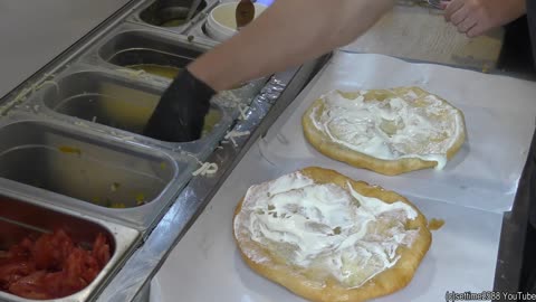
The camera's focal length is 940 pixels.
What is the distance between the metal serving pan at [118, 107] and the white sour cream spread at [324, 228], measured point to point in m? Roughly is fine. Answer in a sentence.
Measured in 3D, the distance from the metal serving pan at [118, 107] to the white sour cream spread at [324, 228] is 0.4 meters.
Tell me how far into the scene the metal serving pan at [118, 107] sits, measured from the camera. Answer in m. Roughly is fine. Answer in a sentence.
The metal serving pan at [118, 107] sits 1.4 meters from the camera.
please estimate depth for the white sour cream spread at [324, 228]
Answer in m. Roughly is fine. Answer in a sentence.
The distance from the camera to the white sour cream spread at [324, 228] is 1.2 meters.
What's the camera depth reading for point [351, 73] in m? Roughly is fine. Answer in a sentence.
The distance from the camera to point [351, 73] is 1.5 meters.
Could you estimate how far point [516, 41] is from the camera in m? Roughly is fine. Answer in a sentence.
Point [516, 41] lies at roughly 1.6 meters from the camera.
